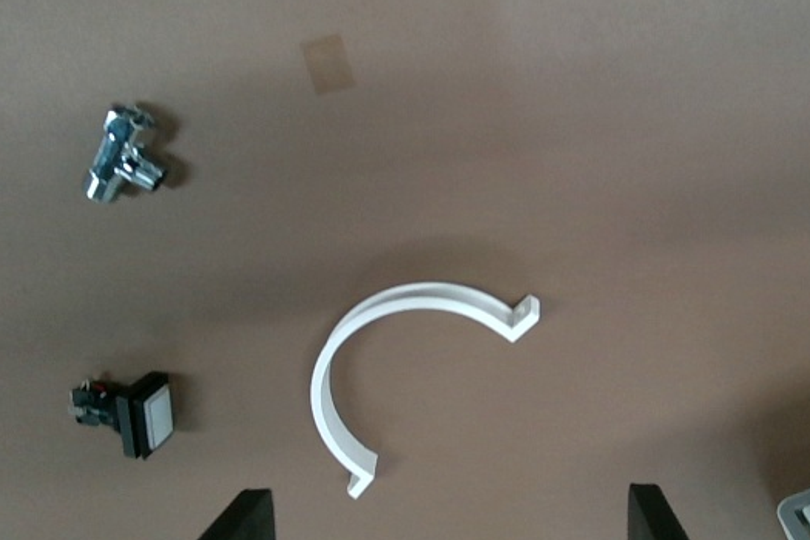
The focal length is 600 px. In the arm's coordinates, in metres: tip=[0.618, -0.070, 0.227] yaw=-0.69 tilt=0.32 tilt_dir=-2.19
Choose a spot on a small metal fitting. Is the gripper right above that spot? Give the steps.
Small metal fitting: pixel (122, 162)
Spot straight below the gripper: (466, 224)
Error right in the picture ≈ -0.194 m
Error up in the picture ≈ 0.048 m
Picture right, in the arm's axes = (cos(yaw), sin(yaw)) = (cos(-0.69), sin(-0.69)) = (0.771, -0.637)
Picture up, in the arm's axes = (-sin(yaw), cos(yaw)) = (0.637, 0.771)
Move = error right × picture right + error up × picture up = -0.194 × (0.771, -0.637) + 0.048 × (0.637, 0.771) = (-0.119, 0.161) m
Target = tip + move = (0.618, -0.070) + (-0.119, 0.161) = (0.499, 0.091) m
Length of the move = √((-0.119)² + 0.161²) = 0.200 m
Lined up (within 0.02 m)? 0.200 ≥ 0.02, so no
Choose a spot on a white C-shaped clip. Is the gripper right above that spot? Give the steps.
White C-shaped clip: pixel (347, 330)
Spot straight below the gripper: (466, 224)
Error right in the picture ≈ -0.078 m
Error up in the picture ≈ -0.063 m
Picture right, in the arm's axes = (cos(yaw), sin(yaw)) = (cos(-0.69), sin(-0.69)) = (0.771, -0.637)
Picture up, in the arm's axes = (-sin(yaw), cos(yaw)) = (0.637, 0.771)
Move = error right × picture right + error up × picture up = -0.078 × (0.771, -0.637) + (-0.063) × (0.637, 0.771) = (-0.100, 0.001) m
Target = tip + move = (0.618, -0.070) + (-0.100, 0.001) = (0.518, -0.069) m
Length of the move = √((-0.100)² + 0.001²) = 0.100 m
Lined up (within 0.02 m)? 0.100 ≥ 0.02, so no
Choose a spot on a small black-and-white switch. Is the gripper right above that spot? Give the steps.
Small black-and-white switch: pixel (131, 412)
Spot straight below the gripper: (466, 224)
Error right in the picture ≈ -0.223 m
Error up in the picture ≈ -0.113 m
Picture right, in the arm's axes = (cos(yaw), sin(yaw)) = (cos(-0.69), sin(-0.69)) = (0.771, -0.637)
Picture up, in the arm's axes = (-sin(yaw), cos(yaw)) = (0.637, 0.771)
Move = error right × picture right + error up × picture up = -0.223 × (0.771, -0.637) + (-0.113) × (0.637, 0.771) = (-0.244, 0.055) m
Target = tip + move = (0.618, -0.070) + (-0.244, 0.055) = (0.374, -0.015) m
Length of the move = √((-0.244)² + 0.055²) = 0.250 m
Lined up (within 0.02 m)? 0.250 ≥ 0.02, so no
